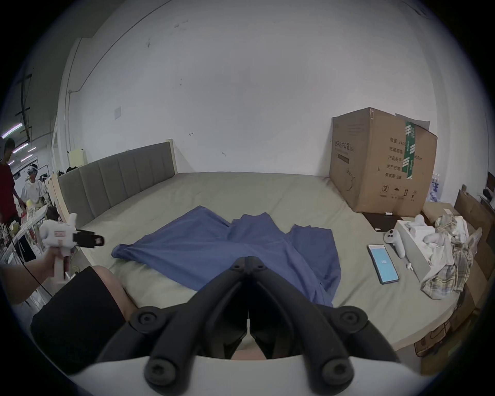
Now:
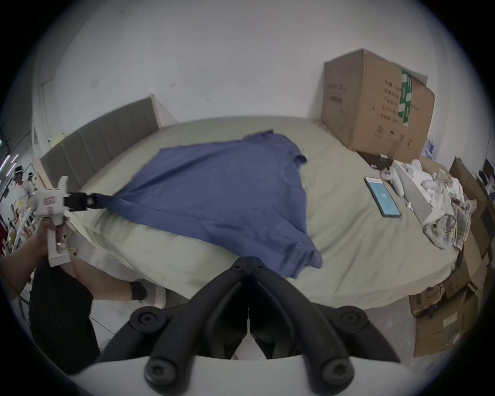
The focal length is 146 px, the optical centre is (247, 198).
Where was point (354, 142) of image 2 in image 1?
[360, 204]
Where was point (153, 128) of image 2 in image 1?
[169, 174]
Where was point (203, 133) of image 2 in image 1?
[217, 190]
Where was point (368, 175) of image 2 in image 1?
[371, 242]
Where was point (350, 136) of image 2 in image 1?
[356, 198]
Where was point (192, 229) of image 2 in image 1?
hidden
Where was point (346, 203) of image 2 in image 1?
[346, 275]
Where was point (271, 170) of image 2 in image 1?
[280, 242]
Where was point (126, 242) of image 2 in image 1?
[141, 296]
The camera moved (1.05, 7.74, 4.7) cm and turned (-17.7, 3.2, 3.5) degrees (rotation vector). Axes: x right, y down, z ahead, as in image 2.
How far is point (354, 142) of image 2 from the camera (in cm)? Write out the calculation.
In image 1: (360, 204)
Lens distortion: too large to triangulate
Depth by eye ≈ 54.3 cm
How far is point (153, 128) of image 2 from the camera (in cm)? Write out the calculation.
In image 1: (169, 174)
Lens distortion: too large to triangulate
Depth by eye ≈ 112.5 cm
